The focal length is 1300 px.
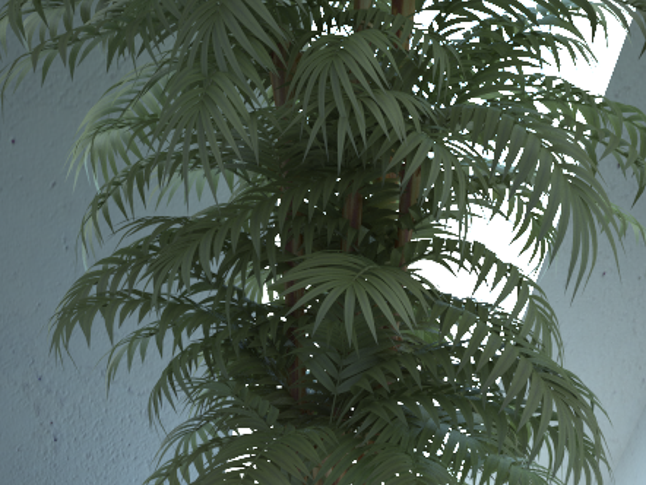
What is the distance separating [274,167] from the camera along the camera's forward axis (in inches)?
71.6

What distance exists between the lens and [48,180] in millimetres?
2774

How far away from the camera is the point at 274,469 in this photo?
4.99ft

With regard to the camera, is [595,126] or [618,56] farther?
[618,56]

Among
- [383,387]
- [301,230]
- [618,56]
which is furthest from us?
[618,56]

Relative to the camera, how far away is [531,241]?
2.11m

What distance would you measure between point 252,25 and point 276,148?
0.35 metres

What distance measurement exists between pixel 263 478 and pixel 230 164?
0.49m

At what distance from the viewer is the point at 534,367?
62.0 inches

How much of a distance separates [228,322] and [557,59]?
596mm

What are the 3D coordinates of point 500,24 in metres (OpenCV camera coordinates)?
(0.26, -0.31, 1.90)

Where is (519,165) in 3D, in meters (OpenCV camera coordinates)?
(0.23, -0.09, 1.49)

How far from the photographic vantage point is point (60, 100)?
266 cm

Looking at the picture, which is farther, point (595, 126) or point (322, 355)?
point (595, 126)

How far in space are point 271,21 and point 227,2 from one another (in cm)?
6

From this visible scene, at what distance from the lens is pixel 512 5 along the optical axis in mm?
1848

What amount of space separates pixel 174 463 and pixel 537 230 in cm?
69

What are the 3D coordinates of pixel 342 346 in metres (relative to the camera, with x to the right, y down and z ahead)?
(0.03, 0.14, 1.75)

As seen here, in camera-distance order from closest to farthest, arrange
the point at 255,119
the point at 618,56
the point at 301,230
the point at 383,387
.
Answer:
the point at 255,119, the point at 383,387, the point at 301,230, the point at 618,56

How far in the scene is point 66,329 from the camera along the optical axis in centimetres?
179

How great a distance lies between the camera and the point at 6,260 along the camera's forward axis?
2882 millimetres

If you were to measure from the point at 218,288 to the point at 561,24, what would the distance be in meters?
0.62

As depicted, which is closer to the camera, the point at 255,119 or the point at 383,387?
the point at 255,119
